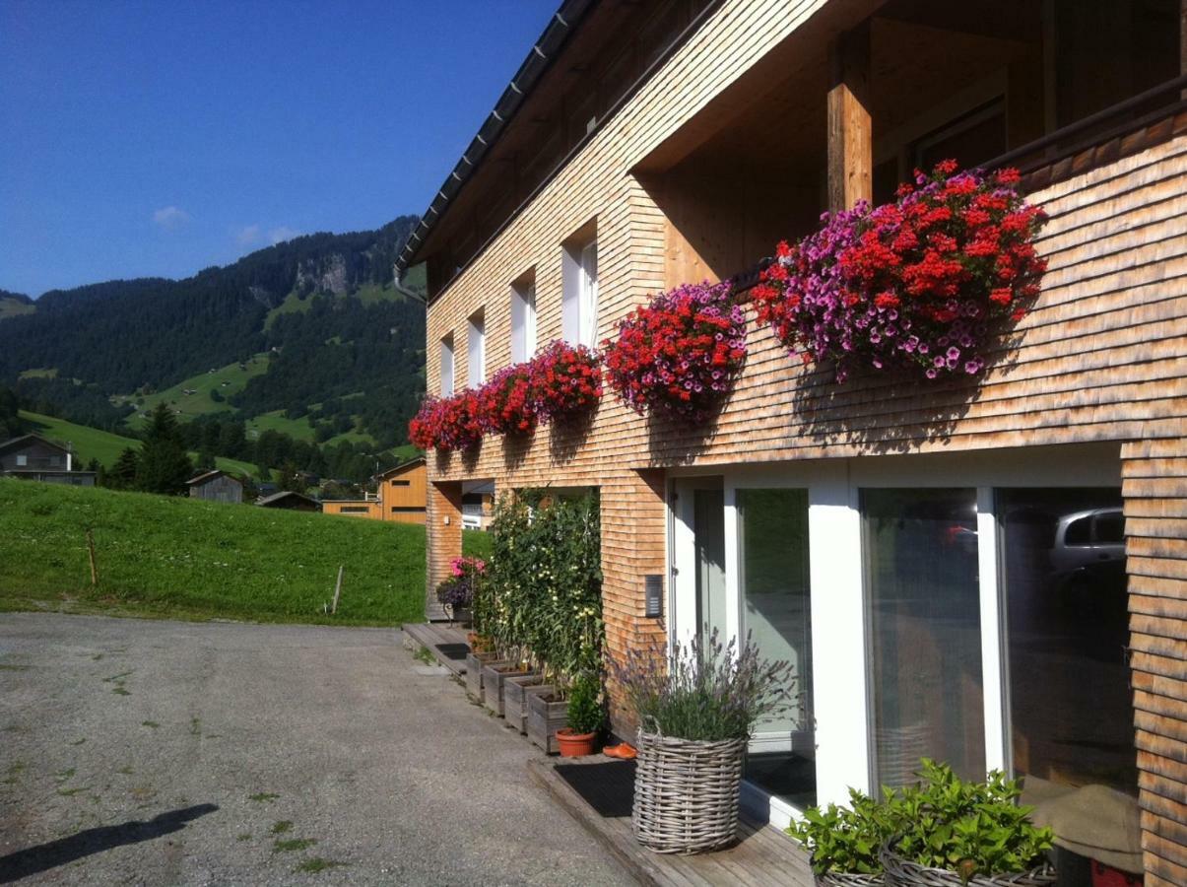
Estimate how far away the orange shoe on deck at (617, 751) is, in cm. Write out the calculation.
Opposite edges: (602, 750), (636, 751)
Actual size ~ 29.3 cm
Size in pixels = sqrt((636 - 602)**2 + (751 - 750)**2) = 34 px
Focal length ~ 1060 px
Distance = focal length * actual size / size in pixels = 1060 * 29.3 / 34 = 913.5 cm
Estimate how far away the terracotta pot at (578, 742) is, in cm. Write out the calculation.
Opposite edges: (555, 738), (596, 738)
Actual size ~ 35.3 cm
Size in pixels = 596 - 555 = 41 px
Distance = focal length * actual size / size in pixels = 1060 * 35.3 / 41 = 912.6 cm
